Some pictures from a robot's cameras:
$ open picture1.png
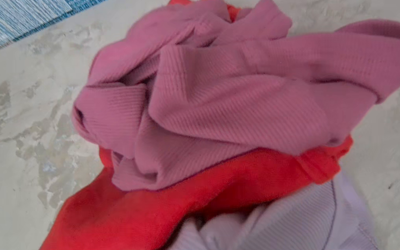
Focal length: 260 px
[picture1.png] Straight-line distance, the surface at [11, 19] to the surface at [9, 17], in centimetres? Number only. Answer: 0.3
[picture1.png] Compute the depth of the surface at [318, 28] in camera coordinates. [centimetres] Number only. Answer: 27.5
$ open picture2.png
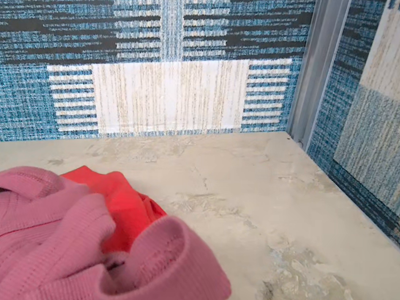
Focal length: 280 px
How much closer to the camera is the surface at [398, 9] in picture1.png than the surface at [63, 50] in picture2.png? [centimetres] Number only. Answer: 17.1
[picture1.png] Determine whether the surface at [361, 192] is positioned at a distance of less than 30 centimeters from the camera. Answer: yes
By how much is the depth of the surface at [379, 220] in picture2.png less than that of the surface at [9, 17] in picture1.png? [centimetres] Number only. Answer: 6.7
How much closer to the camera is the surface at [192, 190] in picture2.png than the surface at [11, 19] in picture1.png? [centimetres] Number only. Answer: 11.3
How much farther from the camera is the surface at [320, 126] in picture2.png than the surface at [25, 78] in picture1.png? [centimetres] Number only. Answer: 9.1
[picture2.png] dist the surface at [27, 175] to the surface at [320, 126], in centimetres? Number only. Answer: 45.8
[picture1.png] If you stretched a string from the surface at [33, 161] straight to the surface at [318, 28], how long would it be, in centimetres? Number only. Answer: 37.4
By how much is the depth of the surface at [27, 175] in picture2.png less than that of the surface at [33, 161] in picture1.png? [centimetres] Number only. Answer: 15.2
